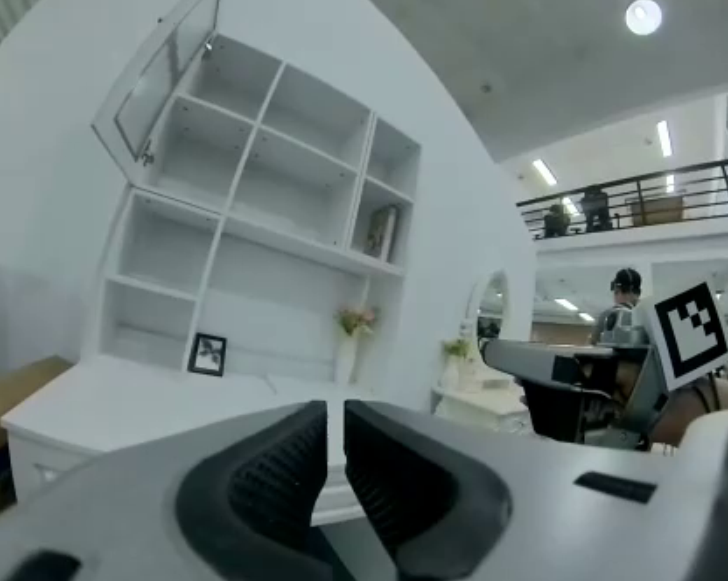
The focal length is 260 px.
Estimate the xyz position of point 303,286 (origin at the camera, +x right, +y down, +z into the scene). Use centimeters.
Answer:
(-24.9, -1.7, 106.8)

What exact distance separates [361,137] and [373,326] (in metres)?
0.797

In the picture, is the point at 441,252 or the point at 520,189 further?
the point at 520,189

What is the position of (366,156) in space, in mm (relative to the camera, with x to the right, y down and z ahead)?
(18, -517, 947)

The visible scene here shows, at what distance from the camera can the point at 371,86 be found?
1266mm

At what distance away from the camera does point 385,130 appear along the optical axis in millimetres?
1052

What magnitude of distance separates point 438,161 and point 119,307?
1784 millimetres

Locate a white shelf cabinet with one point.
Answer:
[270,221]

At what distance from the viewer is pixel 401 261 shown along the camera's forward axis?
3.507 ft

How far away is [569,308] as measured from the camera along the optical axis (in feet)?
19.183

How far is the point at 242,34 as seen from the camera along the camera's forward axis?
848 millimetres

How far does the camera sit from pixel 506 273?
6.146 ft

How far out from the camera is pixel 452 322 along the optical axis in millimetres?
1605

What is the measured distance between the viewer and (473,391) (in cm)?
153.7

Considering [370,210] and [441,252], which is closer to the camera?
[370,210]

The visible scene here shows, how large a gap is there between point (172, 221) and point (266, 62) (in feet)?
2.275

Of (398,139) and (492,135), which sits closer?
(398,139)

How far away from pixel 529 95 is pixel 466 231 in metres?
4.975
